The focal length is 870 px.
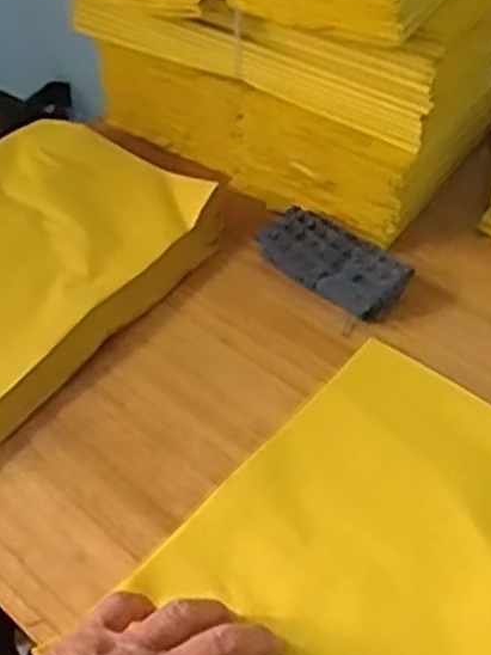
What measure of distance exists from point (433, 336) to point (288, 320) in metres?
0.098

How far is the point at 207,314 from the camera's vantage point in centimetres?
61.1

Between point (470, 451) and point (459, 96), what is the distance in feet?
0.839

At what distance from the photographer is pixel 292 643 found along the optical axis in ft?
1.499

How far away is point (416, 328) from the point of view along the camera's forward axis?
0.604 meters

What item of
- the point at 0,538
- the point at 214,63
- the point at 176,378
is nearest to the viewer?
the point at 0,538

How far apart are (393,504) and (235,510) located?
9.0 centimetres

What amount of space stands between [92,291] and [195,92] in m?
0.182

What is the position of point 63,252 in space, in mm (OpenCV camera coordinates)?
(-128, -53, 608)

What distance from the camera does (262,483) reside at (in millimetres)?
515

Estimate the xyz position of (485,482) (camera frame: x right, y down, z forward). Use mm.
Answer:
(139, 89, 519)

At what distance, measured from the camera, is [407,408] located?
0.552 m

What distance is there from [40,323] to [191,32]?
236mm

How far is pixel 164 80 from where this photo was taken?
65.8cm

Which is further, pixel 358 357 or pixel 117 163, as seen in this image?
pixel 117 163

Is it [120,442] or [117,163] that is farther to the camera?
[117,163]

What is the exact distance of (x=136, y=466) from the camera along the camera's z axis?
522mm

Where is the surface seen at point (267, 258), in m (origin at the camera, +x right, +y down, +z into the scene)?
(0.015, -0.051, 0.638)

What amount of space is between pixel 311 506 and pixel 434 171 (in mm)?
286

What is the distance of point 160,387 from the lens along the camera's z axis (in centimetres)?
56.3

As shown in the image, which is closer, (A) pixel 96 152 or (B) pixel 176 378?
(B) pixel 176 378

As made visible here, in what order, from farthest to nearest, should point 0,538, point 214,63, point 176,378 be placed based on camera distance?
1. point 214,63
2. point 176,378
3. point 0,538

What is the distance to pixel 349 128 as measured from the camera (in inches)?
23.70
